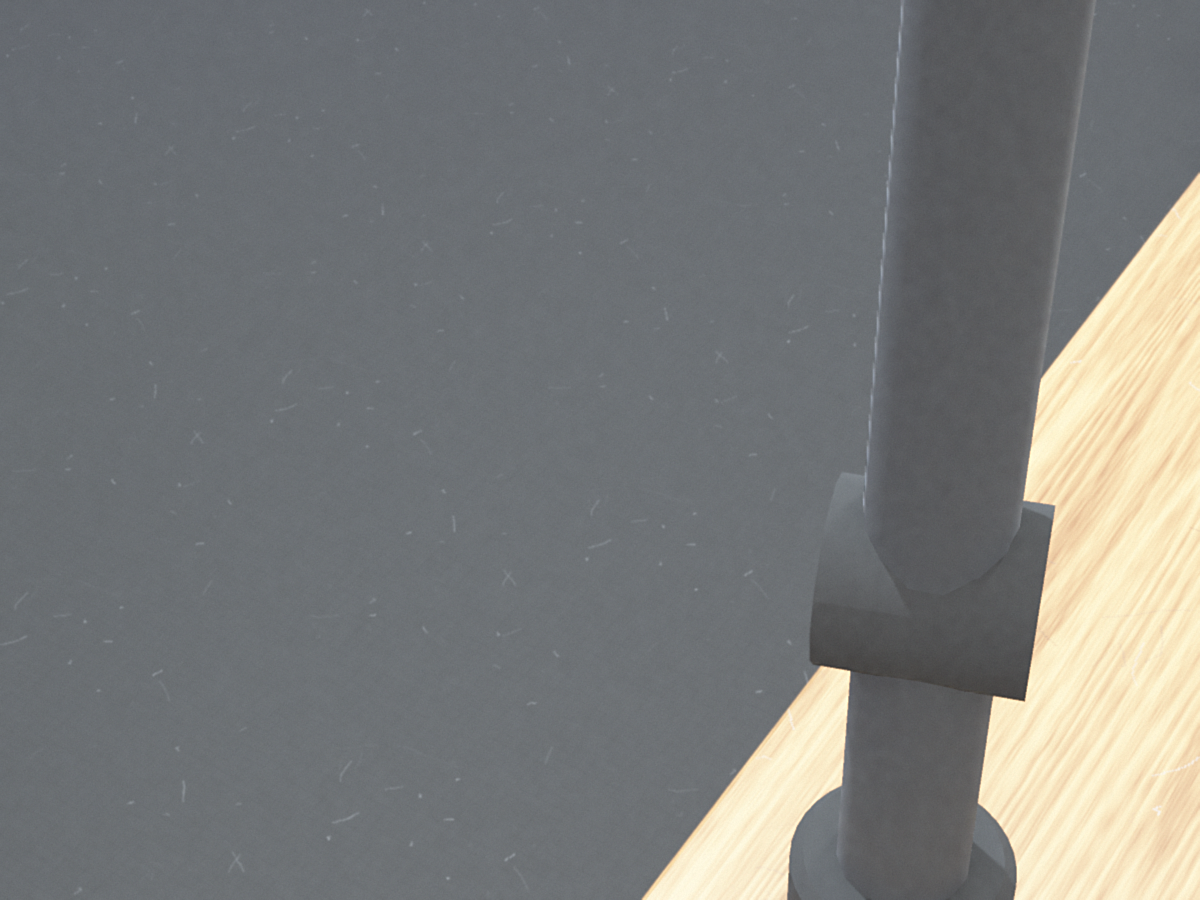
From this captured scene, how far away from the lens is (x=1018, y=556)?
51.7 centimetres

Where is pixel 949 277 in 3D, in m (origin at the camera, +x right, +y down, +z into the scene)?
(0.078, -0.038, 0.457)

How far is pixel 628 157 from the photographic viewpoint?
8.206 feet

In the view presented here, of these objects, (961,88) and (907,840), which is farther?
(907,840)

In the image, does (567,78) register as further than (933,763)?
Yes

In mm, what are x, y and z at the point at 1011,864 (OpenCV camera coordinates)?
(123, 124, 617)

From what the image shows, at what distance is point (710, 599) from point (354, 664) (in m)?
0.34

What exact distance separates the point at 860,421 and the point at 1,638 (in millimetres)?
873

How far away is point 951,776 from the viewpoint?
56.7 centimetres

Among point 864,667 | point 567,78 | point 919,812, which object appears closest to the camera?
point 864,667

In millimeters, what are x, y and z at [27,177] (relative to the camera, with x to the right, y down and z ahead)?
(-696, -331, 2506)

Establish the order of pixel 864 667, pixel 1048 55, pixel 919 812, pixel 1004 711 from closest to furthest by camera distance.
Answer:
pixel 1048 55 → pixel 864 667 → pixel 919 812 → pixel 1004 711

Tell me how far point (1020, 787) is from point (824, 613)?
0.19m

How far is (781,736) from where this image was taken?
70.1 centimetres

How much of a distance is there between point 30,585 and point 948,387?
162.8 cm

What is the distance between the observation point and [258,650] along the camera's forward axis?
190.0 centimetres

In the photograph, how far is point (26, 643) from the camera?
1915 millimetres

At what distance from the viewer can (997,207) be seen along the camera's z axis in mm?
443

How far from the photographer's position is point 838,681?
719 mm

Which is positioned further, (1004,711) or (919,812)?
(1004,711)

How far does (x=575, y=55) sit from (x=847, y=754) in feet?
7.18

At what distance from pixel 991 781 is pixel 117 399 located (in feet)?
5.37

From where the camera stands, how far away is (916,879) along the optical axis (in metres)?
0.59
